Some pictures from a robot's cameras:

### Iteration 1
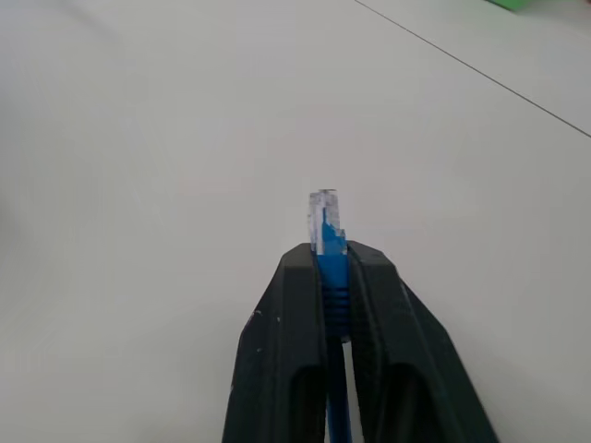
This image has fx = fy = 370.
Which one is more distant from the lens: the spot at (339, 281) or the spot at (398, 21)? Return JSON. {"value": "spot at (398, 21)"}

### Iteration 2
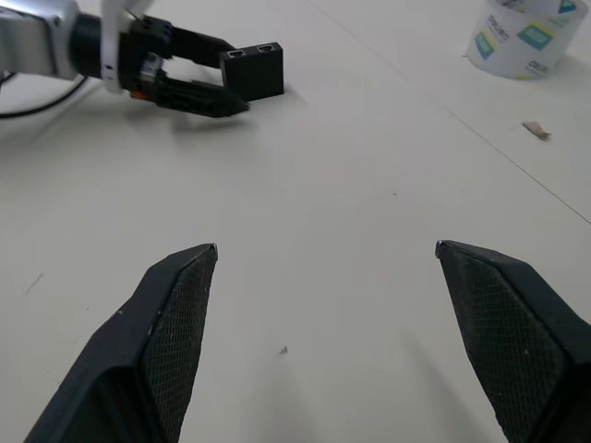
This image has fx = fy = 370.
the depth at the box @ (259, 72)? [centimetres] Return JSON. {"value_cm": 30.4}
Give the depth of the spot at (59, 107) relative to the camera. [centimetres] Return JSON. {"value_cm": 30.8}
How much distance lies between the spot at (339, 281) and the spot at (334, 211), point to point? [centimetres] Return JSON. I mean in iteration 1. {"value_cm": 2.1}
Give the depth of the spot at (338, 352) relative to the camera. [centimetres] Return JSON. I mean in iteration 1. {"value_cm": 8.1}
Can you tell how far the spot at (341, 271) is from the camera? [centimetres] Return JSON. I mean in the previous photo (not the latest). {"value_cm": 8.3}
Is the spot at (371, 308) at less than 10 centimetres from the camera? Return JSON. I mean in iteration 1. {"value": true}
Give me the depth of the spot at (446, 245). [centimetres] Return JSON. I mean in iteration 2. {"value_cm": 10.2}
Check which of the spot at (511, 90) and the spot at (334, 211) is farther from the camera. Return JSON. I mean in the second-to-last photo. {"value": "spot at (511, 90)"}
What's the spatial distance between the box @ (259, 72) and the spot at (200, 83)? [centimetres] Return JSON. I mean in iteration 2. {"value_cm": 5.3}
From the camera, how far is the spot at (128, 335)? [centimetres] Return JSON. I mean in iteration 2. {"value_cm": 6.1}
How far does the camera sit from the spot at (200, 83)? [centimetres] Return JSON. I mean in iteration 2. {"value_cm": 27.8}
